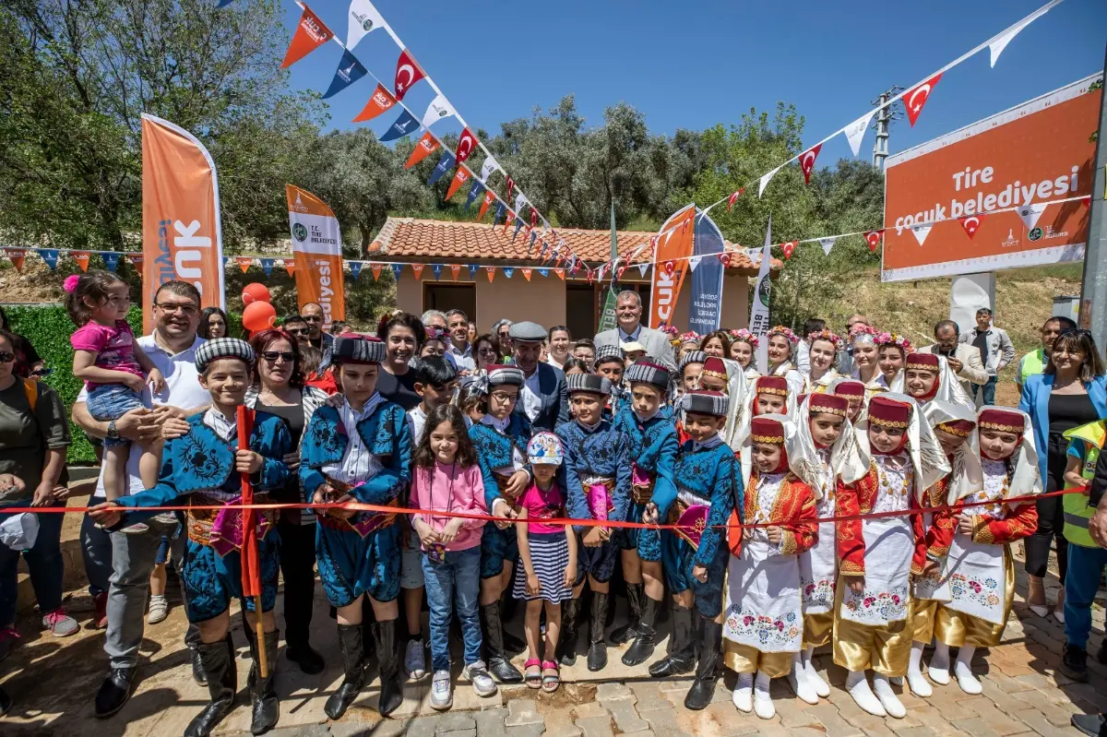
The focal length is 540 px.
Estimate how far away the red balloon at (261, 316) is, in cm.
394.7
